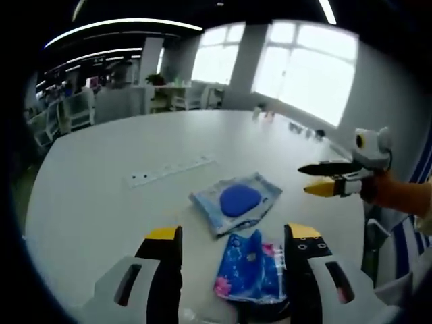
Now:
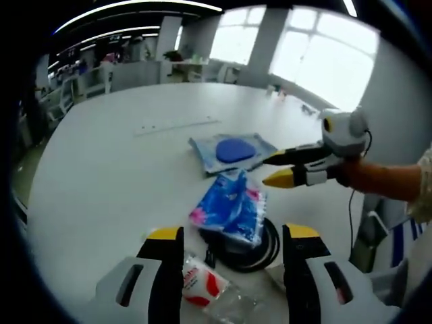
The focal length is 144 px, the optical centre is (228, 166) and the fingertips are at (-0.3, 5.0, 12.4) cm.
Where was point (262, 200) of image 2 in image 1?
[278, 252]
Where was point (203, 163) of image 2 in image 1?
[211, 223]
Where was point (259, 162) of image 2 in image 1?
[267, 208]
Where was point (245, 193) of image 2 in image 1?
[261, 250]
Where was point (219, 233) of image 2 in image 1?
[249, 301]
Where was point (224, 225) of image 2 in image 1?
[252, 291]
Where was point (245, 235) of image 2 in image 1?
[272, 295]
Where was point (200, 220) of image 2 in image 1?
[225, 290]
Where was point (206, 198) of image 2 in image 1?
[224, 263]
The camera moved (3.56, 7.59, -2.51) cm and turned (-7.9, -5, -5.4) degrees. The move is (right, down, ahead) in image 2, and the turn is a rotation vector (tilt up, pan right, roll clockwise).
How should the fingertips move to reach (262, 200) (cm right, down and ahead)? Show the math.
Same point in image 1: (278, 252)
Lens distortion: too large to triangulate
Estimated depth ≈ 26.5 cm
Right of the camera ≈ 6.5 cm
Down from the camera ≈ 6.6 cm
Offset = (right, down, depth) - fingertips = (6.5, 6.6, 26.5) - (-0.3, 5.0, 12.4) = (6.8, 1.6, 14.1) cm
Is that point where the fingertips would close? no
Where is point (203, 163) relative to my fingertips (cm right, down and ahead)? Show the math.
Same point in image 1: (211, 223)
Lens distortion: too large to triangulate
Estimated depth ≈ 29.5 cm
Right of the camera ≈ -5.3 cm
Down from the camera ≈ -0.6 cm
Offset = (right, down, depth) - fingertips = (-5.3, -0.6, 29.5) - (-0.3, 5.0, 12.4) = (-5.0, -5.6, 17.1) cm
Is that point where the fingertips would close? no
